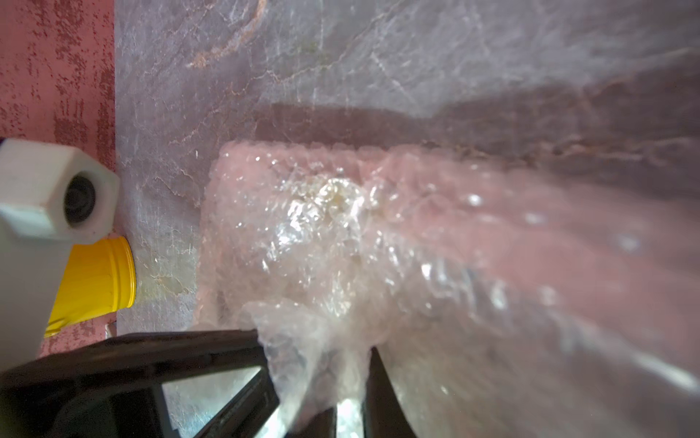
**Question:** How far must I translate sideways so my jaws align with the yellow pencil cup located at x=97, y=278, in centimeters? Answer in JSON. Positive means left.
**Answer:** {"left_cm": 29.6}

**Question:** Estimate how much forward motion is left before the fingertips come level with the yellow pencil cup located at x=97, y=278. (in centimeters) Answer in JSON.
**Answer:** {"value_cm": 16.3}

